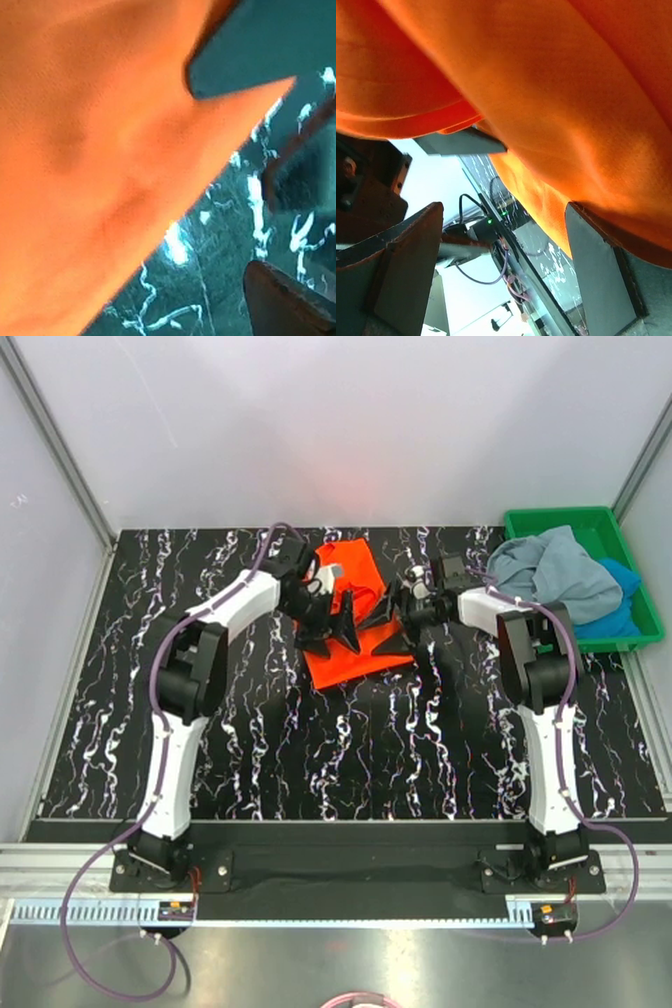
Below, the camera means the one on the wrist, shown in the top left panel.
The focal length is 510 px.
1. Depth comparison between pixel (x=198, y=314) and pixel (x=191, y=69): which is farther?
Pixel (x=198, y=314)
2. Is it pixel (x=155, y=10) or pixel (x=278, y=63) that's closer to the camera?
Pixel (x=155, y=10)
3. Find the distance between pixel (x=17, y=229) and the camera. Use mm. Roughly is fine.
~148 millimeters
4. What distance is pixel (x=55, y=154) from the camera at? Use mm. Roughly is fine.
~144 millimeters
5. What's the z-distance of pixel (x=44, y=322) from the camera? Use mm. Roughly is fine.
~169 millimeters
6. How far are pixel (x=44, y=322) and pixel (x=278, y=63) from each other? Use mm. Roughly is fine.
~117 millimeters
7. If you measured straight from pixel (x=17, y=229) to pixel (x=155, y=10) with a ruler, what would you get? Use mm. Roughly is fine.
~75 millimeters
